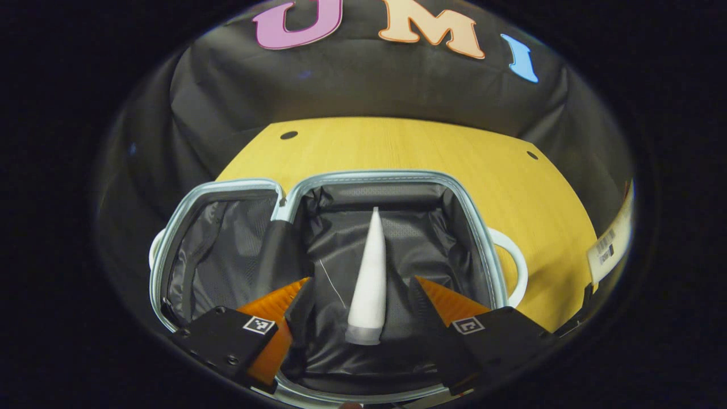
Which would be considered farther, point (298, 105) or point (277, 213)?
point (298, 105)

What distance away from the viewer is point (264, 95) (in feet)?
1.40

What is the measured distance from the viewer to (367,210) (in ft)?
0.85

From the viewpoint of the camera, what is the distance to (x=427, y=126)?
49.5 cm

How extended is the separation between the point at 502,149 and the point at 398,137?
14.42 inches

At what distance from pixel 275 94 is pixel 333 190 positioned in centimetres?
50.6

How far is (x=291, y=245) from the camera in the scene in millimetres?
185

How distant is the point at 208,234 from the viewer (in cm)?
21.1

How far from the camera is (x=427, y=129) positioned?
1.578 ft

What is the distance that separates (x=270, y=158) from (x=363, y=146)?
0.23 meters

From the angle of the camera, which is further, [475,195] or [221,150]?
[221,150]

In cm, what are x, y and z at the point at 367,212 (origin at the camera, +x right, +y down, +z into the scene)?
(0.6, 0.6, 25.9)

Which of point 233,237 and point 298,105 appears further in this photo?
point 298,105

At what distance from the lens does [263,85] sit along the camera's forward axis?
38.8 cm

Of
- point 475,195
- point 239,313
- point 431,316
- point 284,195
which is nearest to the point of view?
point 239,313

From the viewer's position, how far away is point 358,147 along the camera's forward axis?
16.08 inches

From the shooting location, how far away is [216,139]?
0.50 m

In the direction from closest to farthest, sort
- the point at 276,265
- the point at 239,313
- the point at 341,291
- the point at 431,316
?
the point at 239,313 → the point at 431,316 → the point at 276,265 → the point at 341,291

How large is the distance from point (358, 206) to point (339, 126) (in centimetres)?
36.3

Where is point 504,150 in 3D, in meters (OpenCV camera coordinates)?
(0.466, -0.219, 0.435)

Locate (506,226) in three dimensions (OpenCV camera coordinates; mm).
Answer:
(263, 38, 256)

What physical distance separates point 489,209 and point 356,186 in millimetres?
255

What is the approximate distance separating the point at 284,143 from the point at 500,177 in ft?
1.88
